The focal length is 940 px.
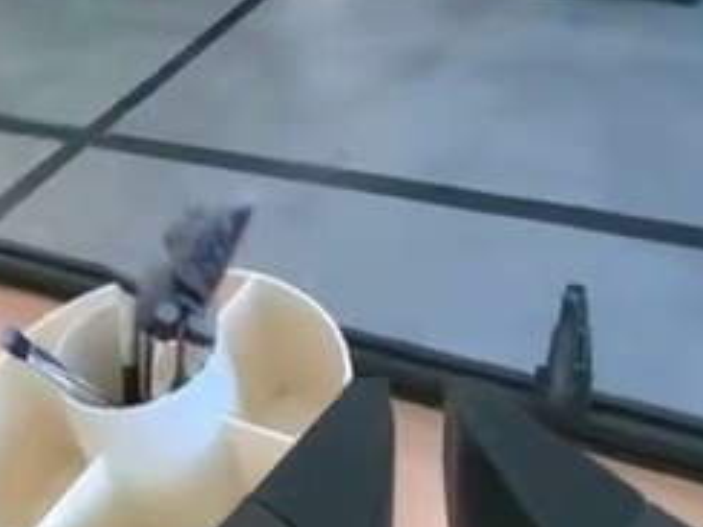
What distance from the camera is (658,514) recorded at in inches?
2.85

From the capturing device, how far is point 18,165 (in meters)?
2.346

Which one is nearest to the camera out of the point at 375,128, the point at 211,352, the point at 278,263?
the point at 211,352

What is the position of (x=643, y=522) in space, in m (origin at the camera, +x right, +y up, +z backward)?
(0.022, -0.019, -0.070)

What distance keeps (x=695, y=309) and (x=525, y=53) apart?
3.462 ft

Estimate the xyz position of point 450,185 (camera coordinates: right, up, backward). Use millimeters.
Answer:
(220, 173, -2090)

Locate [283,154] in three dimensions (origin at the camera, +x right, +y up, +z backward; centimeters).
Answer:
(-16.4, 26.4, -225.8)

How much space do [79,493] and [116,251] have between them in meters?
1.774

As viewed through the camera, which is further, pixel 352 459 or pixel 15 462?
pixel 15 462

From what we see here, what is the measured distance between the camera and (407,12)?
2.794m

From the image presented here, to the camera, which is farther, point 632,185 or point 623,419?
point 632,185

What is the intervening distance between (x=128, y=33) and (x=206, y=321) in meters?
2.776

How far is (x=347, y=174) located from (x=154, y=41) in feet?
3.262

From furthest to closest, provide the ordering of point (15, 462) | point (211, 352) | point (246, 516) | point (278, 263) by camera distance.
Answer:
point (278, 263), point (15, 462), point (211, 352), point (246, 516)

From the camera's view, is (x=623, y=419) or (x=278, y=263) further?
(x=278, y=263)

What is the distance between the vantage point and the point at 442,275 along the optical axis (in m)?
1.859

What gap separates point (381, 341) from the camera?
18.20 inches

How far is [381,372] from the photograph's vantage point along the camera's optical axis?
1.478 feet

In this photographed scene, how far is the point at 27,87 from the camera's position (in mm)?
2680

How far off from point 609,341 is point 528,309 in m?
0.164

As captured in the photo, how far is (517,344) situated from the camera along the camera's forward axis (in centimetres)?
169.2

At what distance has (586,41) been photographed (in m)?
2.533

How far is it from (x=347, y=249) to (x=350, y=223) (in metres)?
0.090
